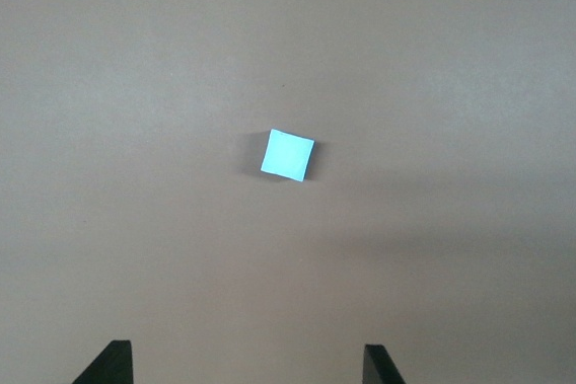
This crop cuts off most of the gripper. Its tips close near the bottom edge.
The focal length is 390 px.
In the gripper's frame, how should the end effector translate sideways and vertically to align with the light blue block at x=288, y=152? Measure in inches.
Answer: You'd move 1.2 inches right and 4.7 inches up.
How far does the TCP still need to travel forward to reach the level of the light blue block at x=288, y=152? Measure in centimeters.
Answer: The light blue block at x=288, y=152 is 38.9 centimeters ahead.
